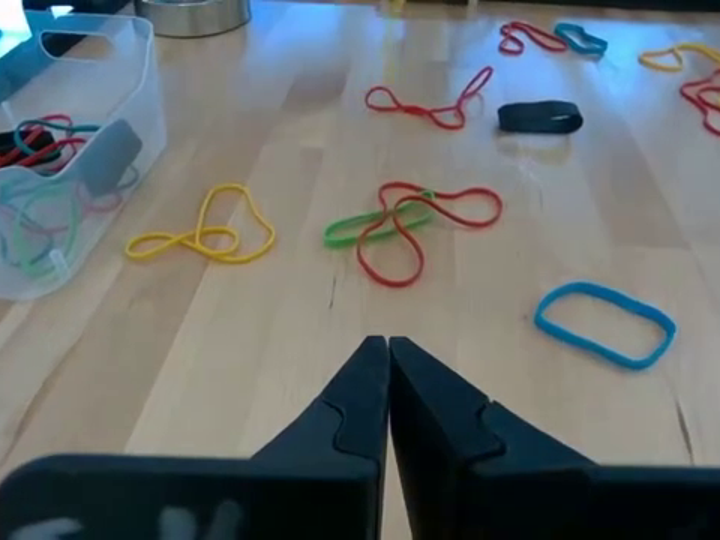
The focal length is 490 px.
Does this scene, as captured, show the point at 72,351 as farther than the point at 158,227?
No

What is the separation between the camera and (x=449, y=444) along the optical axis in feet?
0.21

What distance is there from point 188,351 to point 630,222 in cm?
27.9

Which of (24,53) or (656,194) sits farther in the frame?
(24,53)

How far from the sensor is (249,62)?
0.46 metres

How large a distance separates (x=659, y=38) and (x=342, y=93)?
0.37 metres

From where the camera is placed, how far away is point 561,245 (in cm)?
30.1

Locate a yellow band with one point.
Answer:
(203, 233)

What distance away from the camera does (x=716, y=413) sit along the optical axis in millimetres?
226

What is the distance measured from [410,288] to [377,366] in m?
0.18

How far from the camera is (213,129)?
37.3cm

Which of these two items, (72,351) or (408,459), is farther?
(72,351)

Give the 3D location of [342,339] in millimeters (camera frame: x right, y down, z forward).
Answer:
(-9, 34, 240)

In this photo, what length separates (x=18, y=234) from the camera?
0.22 m

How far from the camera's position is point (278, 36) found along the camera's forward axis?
1.673 ft

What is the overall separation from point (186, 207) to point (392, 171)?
0.467ft

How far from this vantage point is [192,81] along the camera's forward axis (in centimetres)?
42.9

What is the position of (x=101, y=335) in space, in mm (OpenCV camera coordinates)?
(-129, 32, 232)
